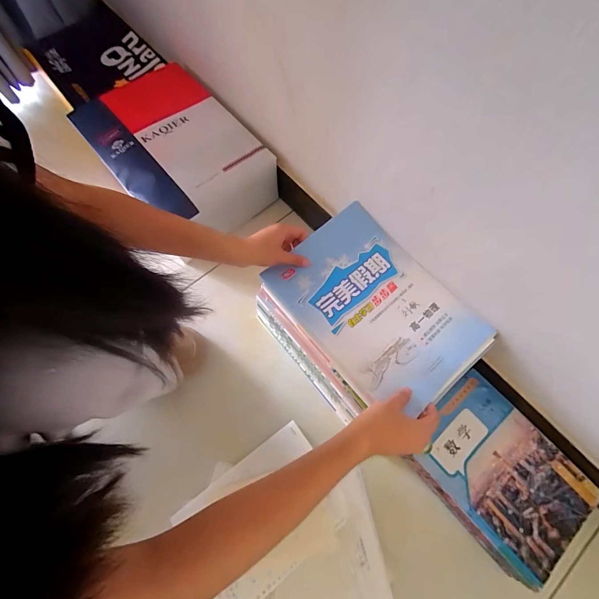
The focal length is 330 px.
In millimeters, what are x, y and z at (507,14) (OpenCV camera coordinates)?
(177, -244, 282)

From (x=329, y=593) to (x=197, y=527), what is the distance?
36.3 centimetres

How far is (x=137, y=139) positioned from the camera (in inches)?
24.37

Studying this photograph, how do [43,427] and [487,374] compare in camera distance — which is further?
[487,374]

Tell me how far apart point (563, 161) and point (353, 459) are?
16.21 inches

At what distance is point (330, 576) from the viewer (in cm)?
49.4

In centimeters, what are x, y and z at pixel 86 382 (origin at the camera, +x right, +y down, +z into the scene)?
(-15.3, 6.0, 23.8)

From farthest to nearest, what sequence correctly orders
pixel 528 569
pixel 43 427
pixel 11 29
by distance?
1. pixel 11 29
2. pixel 528 569
3. pixel 43 427

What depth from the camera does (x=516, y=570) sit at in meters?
0.47

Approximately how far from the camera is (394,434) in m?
0.37

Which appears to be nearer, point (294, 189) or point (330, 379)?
point (330, 379)

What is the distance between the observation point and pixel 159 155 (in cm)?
61.2

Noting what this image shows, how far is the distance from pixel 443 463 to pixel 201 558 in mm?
411

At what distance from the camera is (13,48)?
0.63 m

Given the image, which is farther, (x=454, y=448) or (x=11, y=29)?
(x=11, y=29)

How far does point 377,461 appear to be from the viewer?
56.7 centimetres

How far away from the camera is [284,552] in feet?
1.67

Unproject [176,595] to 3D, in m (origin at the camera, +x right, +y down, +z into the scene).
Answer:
(-0.084, 0.203, 0.227)

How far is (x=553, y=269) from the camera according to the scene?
468 millimetres

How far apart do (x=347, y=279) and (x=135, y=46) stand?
726 millimetres

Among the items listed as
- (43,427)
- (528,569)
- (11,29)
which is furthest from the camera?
(11,29)

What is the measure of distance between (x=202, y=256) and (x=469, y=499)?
0.54m

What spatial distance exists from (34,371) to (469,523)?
1.973 ft
